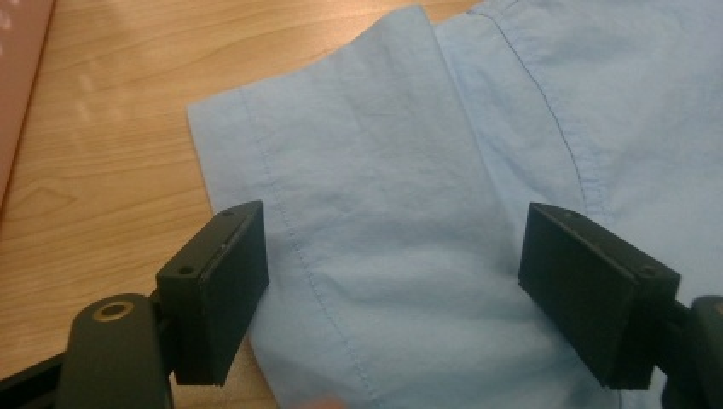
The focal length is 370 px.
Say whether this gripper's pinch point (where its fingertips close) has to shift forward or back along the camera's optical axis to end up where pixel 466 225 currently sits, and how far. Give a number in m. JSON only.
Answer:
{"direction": "back", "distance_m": 0.019}

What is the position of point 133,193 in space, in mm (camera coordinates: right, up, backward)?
(-73, 4, -118)

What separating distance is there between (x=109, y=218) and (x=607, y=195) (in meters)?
0.146

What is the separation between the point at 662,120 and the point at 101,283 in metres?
0.176

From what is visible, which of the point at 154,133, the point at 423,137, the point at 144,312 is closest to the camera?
the point at 144,312

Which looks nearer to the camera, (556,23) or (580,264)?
(580,264)

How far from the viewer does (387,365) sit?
0.260ft

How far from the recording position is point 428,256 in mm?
92

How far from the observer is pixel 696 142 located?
0.367 ft

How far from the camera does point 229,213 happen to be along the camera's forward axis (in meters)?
0.088

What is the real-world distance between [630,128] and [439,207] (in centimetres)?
7.0

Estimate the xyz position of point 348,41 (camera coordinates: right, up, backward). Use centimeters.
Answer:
(-0.5, 6.8, -15.4)

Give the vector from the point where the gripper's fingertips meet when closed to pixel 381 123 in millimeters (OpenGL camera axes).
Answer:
(-4, 32, 0)

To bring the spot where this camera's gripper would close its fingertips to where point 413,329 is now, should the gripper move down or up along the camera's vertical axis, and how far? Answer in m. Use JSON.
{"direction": "down", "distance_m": 0.021}

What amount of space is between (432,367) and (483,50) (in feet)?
0.367

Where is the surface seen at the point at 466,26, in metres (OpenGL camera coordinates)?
(0.041, 0.070, -0.144)

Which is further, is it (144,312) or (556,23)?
(556,23)

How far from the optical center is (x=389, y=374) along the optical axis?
7.9cm

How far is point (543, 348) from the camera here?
8.2 centimetres

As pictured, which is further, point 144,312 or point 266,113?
point 266,113

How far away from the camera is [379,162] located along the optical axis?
0.105 m

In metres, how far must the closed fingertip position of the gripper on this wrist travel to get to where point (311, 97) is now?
0.051

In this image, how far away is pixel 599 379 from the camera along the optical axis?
69 millimetres

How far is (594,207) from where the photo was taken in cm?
9.9

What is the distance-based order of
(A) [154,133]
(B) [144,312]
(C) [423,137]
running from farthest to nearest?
(A) [154,133]
(C) [423,137]
(B) [144,312]

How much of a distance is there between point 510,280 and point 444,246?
18mm

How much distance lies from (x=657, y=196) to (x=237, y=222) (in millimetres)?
111
